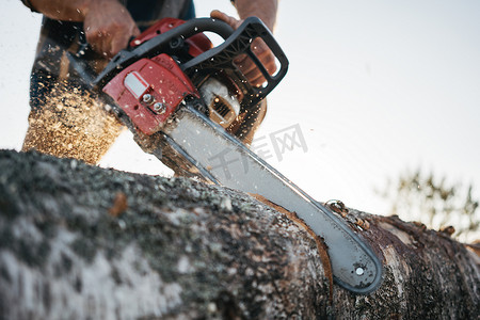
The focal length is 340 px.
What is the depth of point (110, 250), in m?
0.24
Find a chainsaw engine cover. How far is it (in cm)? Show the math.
Position in the image: (150, 91)
Opposite edges: (116, 102), (188, 79)
Size in pixels = √((188 − 116)² + (102 − 79)²) = 76 px
Physical size ≈ 13.8 cm
Distance = focal length × physical size ÷ size in pixels = 340 × 13.8 ÷ 76 = 61.7 cm
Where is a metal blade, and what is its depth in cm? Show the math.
Position in the image: (273, 189)
Opposite edges: (177, 118), (380, 278)
Size in pixels = √((380 − 177)² + (278 − 118)²) = 258 px
Physical size ≈ 38.1 cm
Distance = focal length × physical size ÷ size in pixels = 340 × 38.1 ÷ 258 = 50.2 cm
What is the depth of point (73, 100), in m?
0.76
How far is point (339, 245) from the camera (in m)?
0.42
